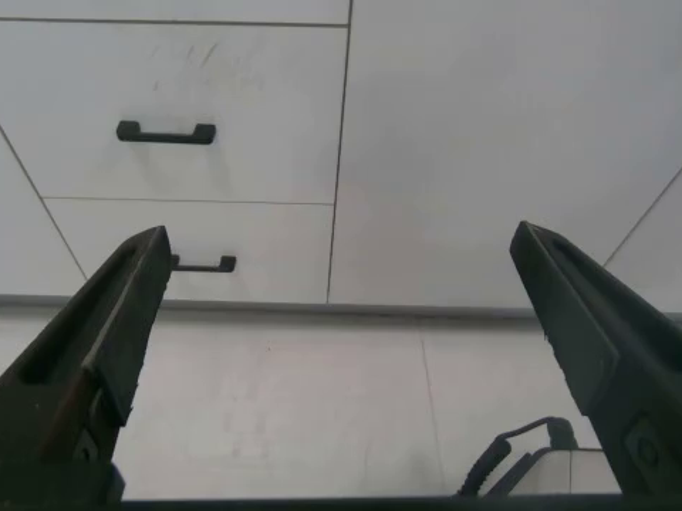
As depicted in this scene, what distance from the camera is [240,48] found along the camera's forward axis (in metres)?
0.42

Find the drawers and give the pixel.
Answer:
(141, 85)

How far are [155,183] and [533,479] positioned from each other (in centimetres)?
52.6

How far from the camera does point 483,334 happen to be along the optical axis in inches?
33.60

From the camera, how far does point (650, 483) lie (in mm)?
81

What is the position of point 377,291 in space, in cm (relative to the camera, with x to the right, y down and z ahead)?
(5.3, 5.7, 73.5)

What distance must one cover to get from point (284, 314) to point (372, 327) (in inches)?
6.32

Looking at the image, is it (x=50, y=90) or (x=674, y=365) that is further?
(x=50, y=90)

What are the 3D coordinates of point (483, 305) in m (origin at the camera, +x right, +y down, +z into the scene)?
(0.228, 0.082, 0.773)

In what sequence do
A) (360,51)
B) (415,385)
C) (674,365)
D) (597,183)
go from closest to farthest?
(674,365), (360,51), (597,183), (415,385)

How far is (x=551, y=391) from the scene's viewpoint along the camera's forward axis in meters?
0.80

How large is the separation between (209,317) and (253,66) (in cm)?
50.4

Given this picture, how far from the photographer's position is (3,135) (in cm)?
48.2

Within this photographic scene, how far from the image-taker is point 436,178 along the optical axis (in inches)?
21.79

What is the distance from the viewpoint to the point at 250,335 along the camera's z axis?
0.81 m

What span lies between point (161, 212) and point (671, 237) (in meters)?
0.68

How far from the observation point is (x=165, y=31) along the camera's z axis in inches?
16.08

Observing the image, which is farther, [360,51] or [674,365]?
[360,51]
